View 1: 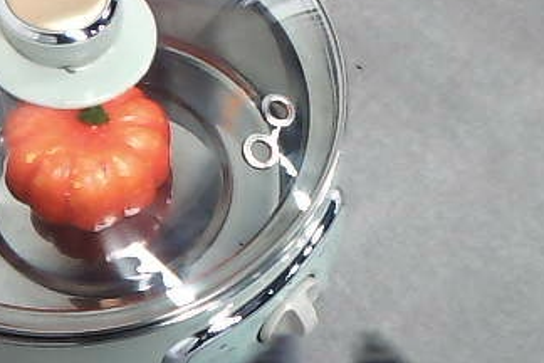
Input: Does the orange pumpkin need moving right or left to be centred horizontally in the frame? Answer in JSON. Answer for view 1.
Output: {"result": "right"}
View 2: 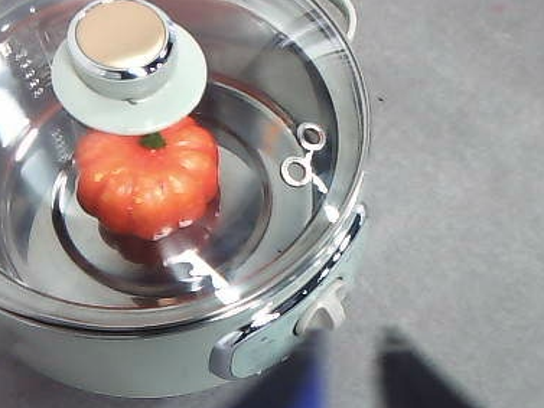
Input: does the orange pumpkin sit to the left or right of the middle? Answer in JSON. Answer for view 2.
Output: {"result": "left"}
